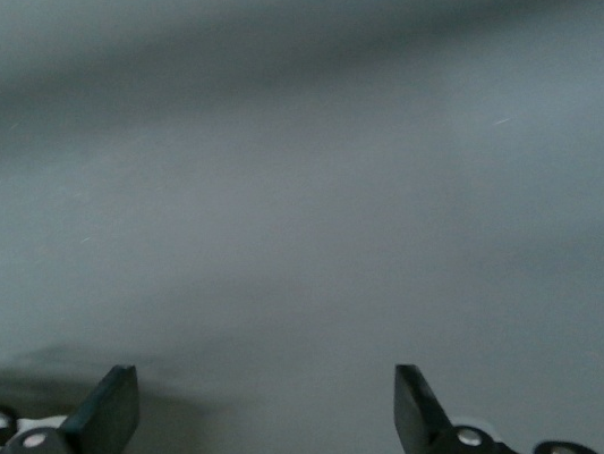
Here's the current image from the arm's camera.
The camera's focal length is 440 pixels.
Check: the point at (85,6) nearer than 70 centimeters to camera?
yes
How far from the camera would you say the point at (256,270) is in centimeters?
52.8 centimeters
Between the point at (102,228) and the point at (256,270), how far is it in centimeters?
19.7 centimeters
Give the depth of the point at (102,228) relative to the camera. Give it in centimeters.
53.0 centimeters
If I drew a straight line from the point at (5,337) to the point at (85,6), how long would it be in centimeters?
43.3 centimeters
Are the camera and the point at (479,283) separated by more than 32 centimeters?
yes
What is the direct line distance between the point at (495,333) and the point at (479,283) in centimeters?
6.5 centimeters
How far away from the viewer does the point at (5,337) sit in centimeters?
56.6 centimeters
